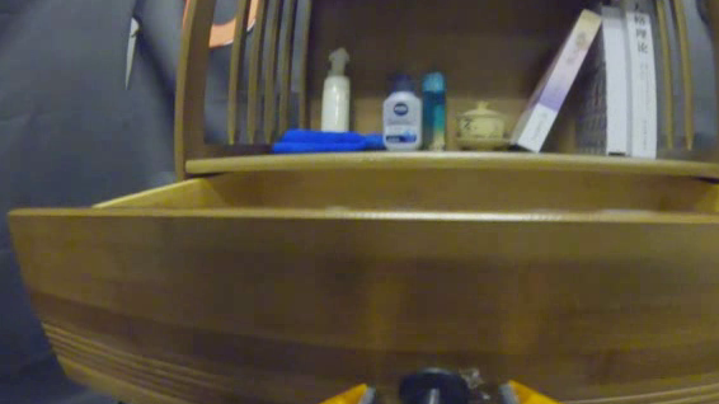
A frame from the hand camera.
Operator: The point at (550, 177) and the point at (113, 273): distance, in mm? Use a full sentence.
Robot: Measured point to point, the point at (550, 177) and the point at (113, 273) are 338 millimeters apart.
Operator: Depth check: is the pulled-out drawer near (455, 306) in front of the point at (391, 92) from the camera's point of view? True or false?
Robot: True
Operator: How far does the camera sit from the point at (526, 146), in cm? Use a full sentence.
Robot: Measured from the camera, the point at (526, 146) is 48.3 centimeters away.
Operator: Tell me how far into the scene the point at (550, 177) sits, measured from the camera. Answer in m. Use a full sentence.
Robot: In camera coordinates, the point at (550, 177) has a depth of 0.327 meters.
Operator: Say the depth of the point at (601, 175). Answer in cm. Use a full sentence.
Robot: Measured from the camera, the point at (601, 175) is 31.3 centimeters away.
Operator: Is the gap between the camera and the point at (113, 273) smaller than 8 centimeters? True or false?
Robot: False
